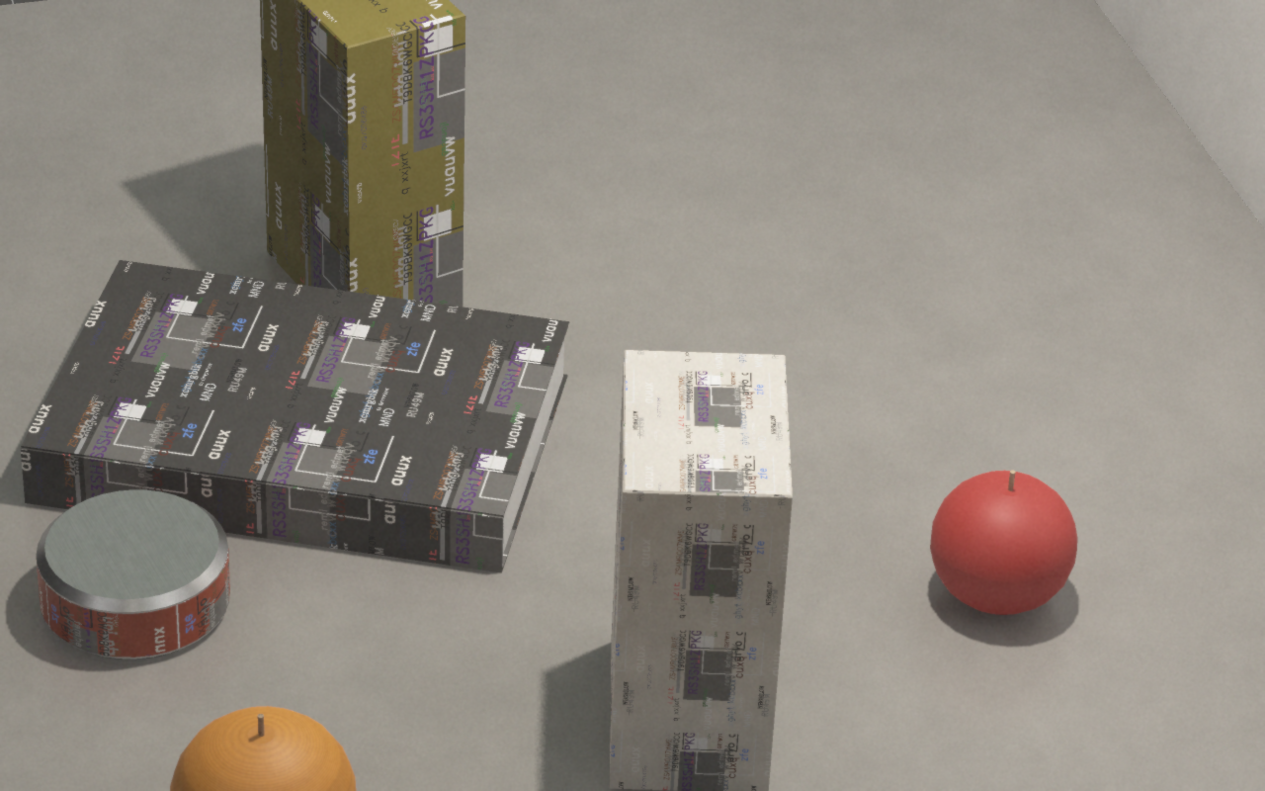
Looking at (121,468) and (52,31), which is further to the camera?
(52,31)

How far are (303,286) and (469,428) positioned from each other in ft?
0.461

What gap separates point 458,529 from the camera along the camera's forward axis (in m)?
1.628

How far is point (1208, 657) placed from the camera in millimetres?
1610

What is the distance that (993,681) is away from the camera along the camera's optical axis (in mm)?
1591

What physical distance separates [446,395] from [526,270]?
160 millimetres

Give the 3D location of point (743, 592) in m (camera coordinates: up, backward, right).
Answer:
(-0.081, -1.460, 0.045)

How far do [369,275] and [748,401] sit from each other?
0.337 m

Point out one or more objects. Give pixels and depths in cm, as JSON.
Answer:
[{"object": "box", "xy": [366, 144], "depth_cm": 171.2}]

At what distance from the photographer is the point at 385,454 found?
1.652 metres

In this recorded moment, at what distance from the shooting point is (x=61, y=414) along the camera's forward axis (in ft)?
5.470

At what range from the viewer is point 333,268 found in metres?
1.767

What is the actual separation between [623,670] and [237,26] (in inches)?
25.91

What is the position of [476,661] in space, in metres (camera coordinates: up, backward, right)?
(-0.118, -1.589, -0.069)

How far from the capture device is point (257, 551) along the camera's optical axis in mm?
1645

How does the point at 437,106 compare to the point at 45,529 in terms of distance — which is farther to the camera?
the point at 437,106

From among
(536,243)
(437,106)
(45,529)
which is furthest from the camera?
(536,243)

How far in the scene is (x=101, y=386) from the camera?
5.532 ft
